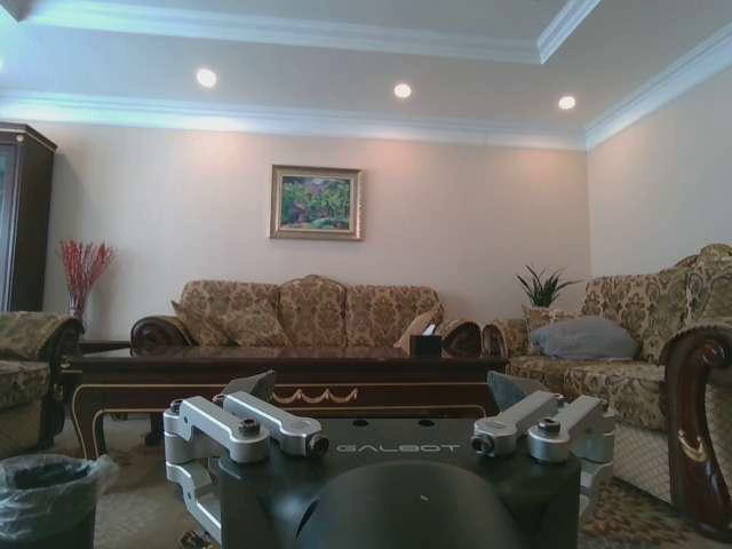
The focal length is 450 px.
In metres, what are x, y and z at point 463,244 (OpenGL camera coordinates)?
(0.923, 0.302, -3.996)

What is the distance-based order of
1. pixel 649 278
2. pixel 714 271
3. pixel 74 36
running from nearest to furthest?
pixel 714 271, pixel 649 278, pixel 74 36

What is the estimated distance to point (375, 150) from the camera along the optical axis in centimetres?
399.1

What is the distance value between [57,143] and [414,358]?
362.0 centimetres

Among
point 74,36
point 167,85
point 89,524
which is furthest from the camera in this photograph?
point 167,85

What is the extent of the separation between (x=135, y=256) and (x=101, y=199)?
558mm

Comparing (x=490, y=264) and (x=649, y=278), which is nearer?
(x=649, y=278)

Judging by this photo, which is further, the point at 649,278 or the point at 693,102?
the point at 693,102

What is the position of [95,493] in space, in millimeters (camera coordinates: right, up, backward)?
(-646, -527, -1082)

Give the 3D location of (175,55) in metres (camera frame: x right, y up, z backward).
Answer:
(-1.294, 1.562, -3.110)

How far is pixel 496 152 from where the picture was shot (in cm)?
413.1

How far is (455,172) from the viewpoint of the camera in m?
4.060

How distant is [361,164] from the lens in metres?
3.963

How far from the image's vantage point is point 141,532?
53.08 inches

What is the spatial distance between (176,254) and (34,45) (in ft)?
5.550

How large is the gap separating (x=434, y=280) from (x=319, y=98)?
1.821 meters

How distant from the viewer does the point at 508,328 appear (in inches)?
105.00

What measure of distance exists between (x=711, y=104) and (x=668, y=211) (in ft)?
2.414

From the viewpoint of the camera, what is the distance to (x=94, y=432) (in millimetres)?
1612

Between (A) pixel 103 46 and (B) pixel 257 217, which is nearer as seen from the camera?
(A) pixel 103 46

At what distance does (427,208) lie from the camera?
3990 mm

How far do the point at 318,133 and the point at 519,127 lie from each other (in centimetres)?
187.2

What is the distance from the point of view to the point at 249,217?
12.453ft
